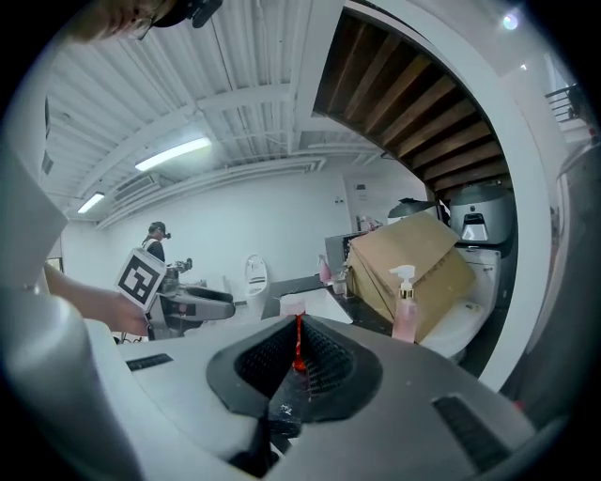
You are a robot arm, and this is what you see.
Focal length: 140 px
the point at x=384, y=176 camera distance ... 304 cm
est. distance the point at x=315, y=223 to the point at x=348, y=185 ... 117 cm
the point at x=180, y=177 depth estimate ... 227 cm
the point at x=187, y=184 camera depth ... 208 cm
